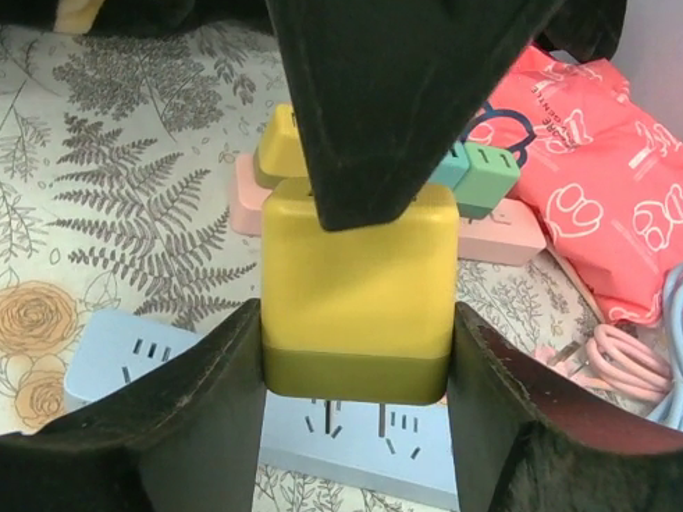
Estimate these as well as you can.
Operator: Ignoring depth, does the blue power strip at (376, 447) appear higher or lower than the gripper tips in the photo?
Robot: lower
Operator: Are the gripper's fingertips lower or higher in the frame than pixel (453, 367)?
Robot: higher
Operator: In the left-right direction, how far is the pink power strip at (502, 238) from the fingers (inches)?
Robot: 4 in to the right
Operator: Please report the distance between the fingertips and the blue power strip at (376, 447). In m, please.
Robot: ~0.16 m
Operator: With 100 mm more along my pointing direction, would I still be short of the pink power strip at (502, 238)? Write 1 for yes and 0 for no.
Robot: 1
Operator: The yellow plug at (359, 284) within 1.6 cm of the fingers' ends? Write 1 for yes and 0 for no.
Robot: 0
